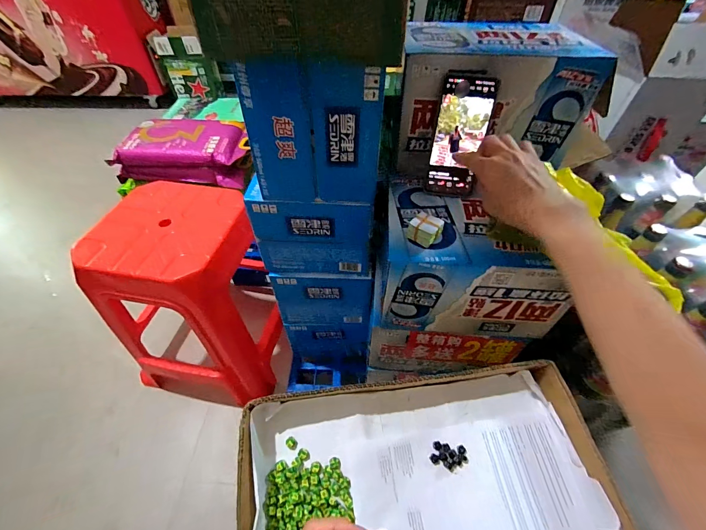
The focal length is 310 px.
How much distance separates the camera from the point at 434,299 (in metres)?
0.461

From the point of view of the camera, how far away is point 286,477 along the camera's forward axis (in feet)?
1.298

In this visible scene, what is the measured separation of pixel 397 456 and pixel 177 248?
0.527 metres

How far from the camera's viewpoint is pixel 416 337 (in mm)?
551

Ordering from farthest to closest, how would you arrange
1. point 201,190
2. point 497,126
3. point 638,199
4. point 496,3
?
1. point 496,3
2. point 201,190
3. point 638,199
4. point 497,126

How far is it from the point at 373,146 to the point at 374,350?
375mm

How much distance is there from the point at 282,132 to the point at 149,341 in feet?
2.661

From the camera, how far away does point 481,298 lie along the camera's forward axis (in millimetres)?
451

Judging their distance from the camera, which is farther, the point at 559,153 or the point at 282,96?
the point at 559,153

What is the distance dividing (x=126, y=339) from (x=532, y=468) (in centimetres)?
85.1

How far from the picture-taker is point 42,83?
1.801 metres

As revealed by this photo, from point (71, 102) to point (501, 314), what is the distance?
2.798m

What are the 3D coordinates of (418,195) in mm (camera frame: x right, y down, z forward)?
(103, -110, 496)

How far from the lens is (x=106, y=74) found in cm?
183.4

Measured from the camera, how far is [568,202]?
30.2 cm

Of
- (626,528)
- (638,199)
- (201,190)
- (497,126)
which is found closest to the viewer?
(626,528)

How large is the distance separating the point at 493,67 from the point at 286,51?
27.3 cm

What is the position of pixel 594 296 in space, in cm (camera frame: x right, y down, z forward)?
(22.3, 2.9, 28.8)

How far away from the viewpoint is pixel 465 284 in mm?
430

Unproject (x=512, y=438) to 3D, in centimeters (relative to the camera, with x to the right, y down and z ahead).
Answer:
(22.4, 24.4, 43.9)

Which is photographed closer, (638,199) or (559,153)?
(559,153)

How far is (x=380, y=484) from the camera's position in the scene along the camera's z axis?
1.321 ft
